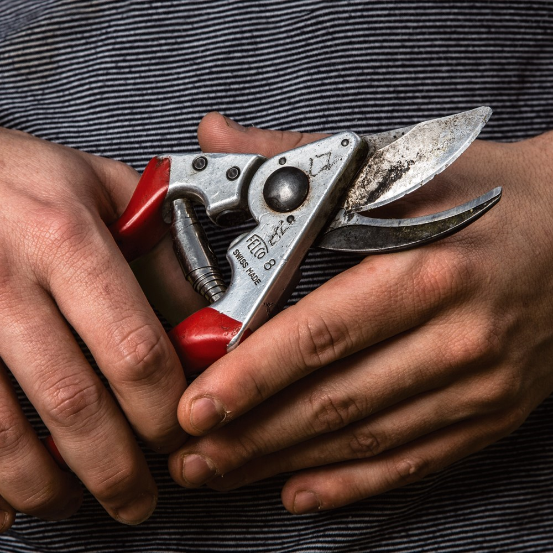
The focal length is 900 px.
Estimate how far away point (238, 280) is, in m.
0.289
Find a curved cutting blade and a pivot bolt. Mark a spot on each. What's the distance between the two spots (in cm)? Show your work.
Curved cutting blade: pixel (401, 230), depth ≈ 28.2 cm
Pivot bolt: pixel (286, 189), depth ≈ 29.2 cm
Gap across the image ≈ 3.9 cm
Depth gap = 29.2 − 28.2 = 1.0 cm
Total distance = √(gap across the image² + depth gap²) = √(3.9² + 1.0²) = 4.0 cm
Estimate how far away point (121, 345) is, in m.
0.277
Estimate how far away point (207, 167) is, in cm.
30.2
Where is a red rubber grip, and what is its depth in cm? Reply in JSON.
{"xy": [144, 212], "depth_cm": 30.3}
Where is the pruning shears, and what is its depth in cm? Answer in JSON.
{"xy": [290, 217], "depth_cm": 29.1}
